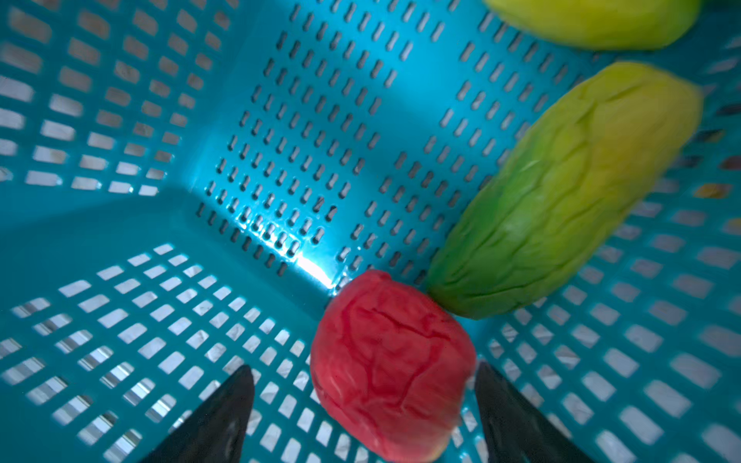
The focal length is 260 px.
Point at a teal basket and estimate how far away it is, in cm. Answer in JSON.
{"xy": [120, 120], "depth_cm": 12.4}
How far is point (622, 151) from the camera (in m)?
0.09
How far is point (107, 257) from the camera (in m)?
0.13
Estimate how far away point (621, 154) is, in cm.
8.8
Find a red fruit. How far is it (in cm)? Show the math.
Location: (391, 361)
Opposite edges: (317, 328), (460, 407)
Span in the image = √((460 − 317)² + (407 − 328)²) = 163 px
Physical span ≈ 6.0 cm
Distance from the camera = focal length × physical span ÷ span in the image = 260 × 6.0 ÷ 163 = 9.6 cm
